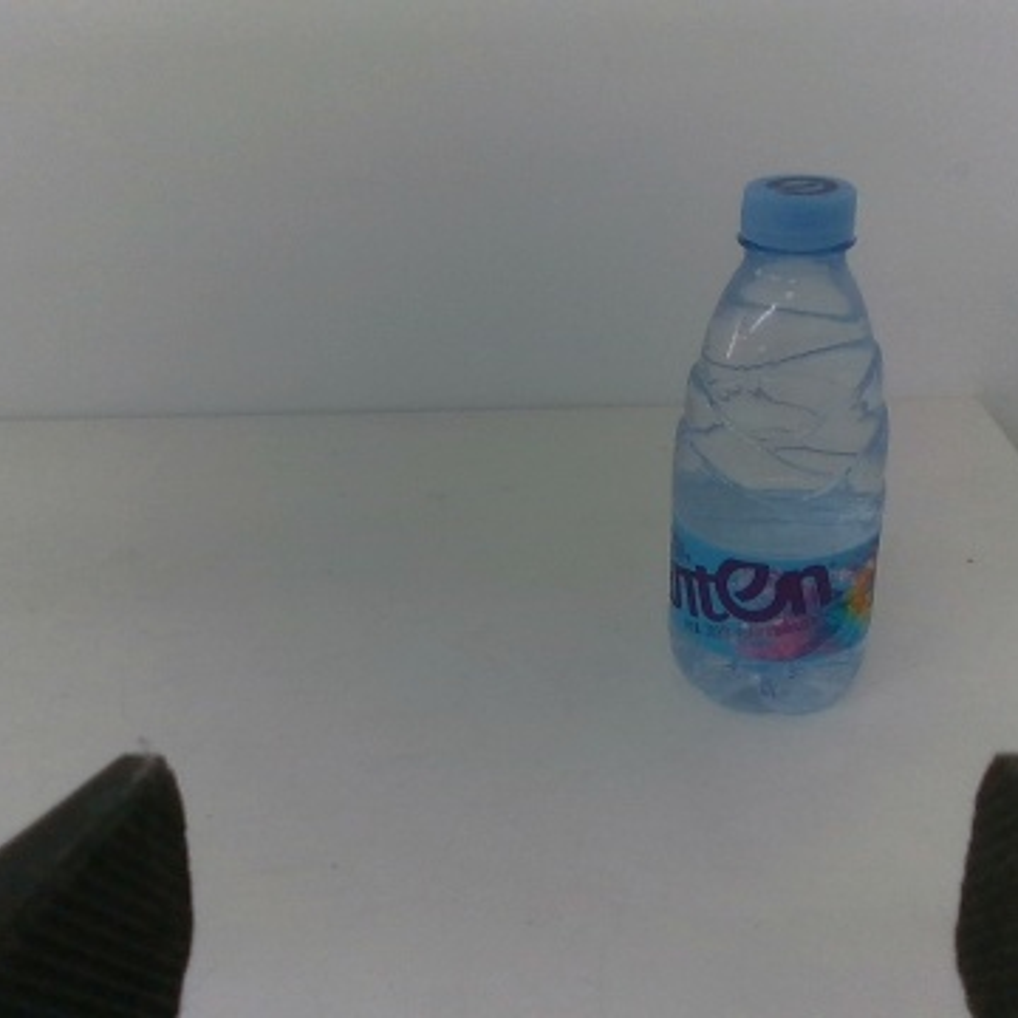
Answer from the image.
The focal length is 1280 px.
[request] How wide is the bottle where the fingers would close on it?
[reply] About 6.1 centimeters across.
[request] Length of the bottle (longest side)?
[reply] Around 16.6 centimeters long.
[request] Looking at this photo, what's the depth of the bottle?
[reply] It's about 36.6 centimeters away.
